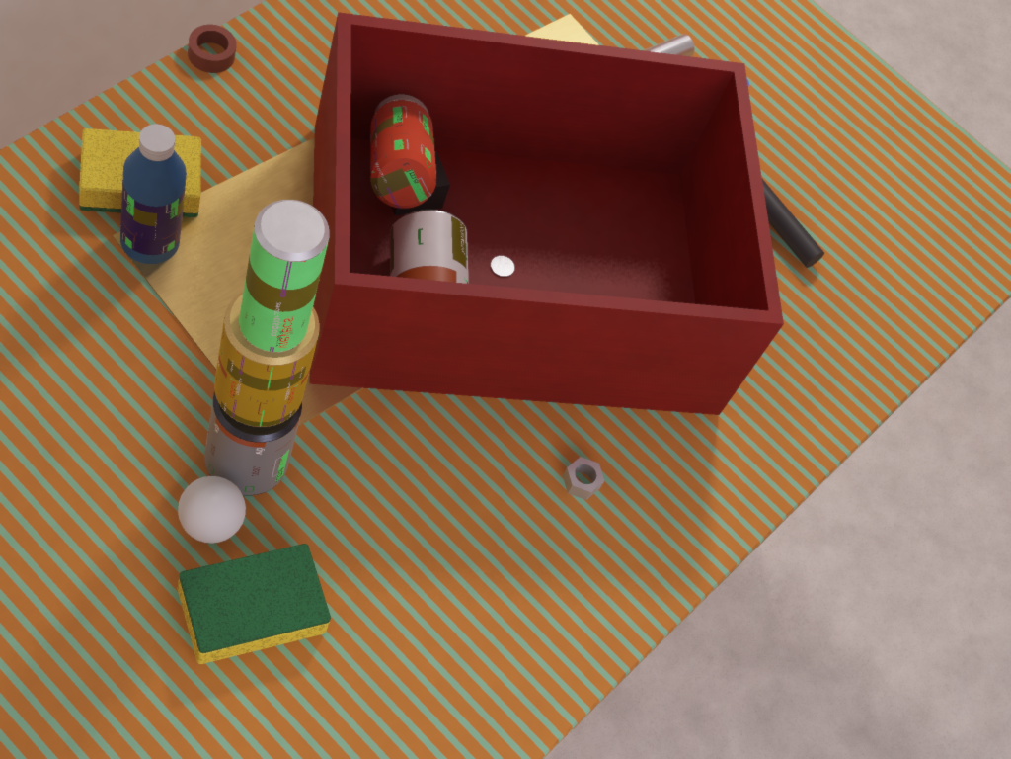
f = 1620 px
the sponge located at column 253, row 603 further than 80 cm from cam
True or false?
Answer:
true
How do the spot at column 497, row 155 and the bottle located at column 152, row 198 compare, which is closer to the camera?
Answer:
the bottle located at column 152, row 198
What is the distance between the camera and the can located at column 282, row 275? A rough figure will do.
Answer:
~115 cm
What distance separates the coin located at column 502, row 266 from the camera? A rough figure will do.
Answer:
~160 cm
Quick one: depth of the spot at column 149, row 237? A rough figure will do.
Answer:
~148 cm
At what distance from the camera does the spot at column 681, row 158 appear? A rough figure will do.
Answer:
~169 cm
